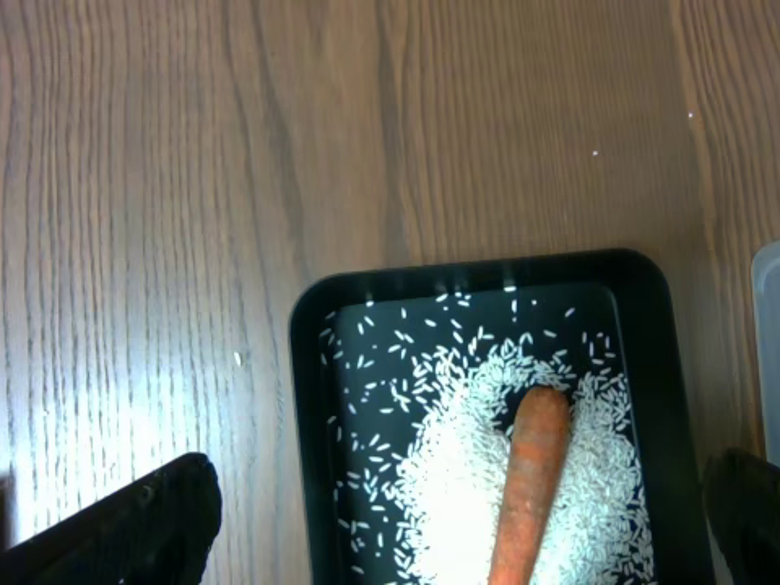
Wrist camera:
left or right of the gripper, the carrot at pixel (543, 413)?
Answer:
Right
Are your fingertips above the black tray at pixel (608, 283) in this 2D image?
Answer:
No
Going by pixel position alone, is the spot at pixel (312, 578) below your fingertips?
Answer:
Yes
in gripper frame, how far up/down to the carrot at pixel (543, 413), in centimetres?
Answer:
Down 9.8 centimetres
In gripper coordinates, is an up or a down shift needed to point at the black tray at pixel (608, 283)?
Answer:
Down
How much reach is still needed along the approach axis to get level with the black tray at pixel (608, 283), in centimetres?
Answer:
About 20.1 centimetres
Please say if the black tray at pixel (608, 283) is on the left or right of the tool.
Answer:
Right
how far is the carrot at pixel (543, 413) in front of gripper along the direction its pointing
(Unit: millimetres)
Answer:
About 141 millimetres
